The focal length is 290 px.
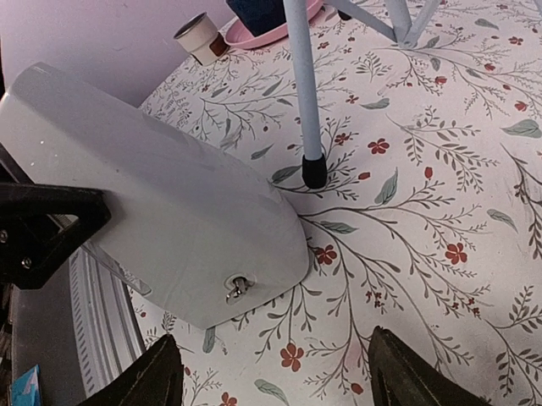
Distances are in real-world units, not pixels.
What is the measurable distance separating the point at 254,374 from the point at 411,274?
0.124m

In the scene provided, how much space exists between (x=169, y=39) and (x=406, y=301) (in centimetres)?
74.3

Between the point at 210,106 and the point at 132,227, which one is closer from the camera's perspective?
the point at 132,227

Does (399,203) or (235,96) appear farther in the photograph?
(235,96)

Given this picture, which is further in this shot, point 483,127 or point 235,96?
point 235,96

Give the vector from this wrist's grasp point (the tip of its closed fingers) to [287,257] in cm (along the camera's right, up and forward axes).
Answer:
(0.8, 1.7, 8.3)

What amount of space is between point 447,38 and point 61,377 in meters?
0.647

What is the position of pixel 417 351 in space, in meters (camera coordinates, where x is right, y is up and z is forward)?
(0.082, -0.085, 0.134)

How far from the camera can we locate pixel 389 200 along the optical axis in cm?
19.0

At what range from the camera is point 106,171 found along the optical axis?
0.119m

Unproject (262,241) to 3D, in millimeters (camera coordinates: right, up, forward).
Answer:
(-5, -23, 165)

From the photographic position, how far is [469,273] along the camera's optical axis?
0.455 feet

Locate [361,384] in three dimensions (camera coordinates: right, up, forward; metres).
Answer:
(0.052, -0.107, 0.140)

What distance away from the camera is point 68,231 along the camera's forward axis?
0.403 ft

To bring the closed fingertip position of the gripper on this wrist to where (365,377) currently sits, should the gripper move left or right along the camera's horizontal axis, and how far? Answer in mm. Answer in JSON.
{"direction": "right", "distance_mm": 53}

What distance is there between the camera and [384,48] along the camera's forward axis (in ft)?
0.894

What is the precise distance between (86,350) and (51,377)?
0.455 feet

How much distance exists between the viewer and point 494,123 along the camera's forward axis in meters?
0.169

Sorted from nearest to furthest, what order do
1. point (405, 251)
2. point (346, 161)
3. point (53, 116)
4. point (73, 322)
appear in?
point (53, 116)
point (405, 251)
point (346, 161)
point (73, 322)

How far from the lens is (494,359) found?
0.107 m

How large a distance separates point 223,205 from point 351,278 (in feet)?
0.308

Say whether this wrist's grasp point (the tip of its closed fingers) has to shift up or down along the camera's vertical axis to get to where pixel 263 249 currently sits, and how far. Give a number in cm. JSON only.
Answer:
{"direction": "up", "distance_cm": 2.4}

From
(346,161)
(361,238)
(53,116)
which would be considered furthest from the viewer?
(346,161)

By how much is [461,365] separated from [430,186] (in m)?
0.118

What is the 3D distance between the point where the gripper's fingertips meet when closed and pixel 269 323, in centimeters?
10.3

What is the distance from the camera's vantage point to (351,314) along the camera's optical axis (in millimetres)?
165

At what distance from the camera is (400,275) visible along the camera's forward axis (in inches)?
6.36
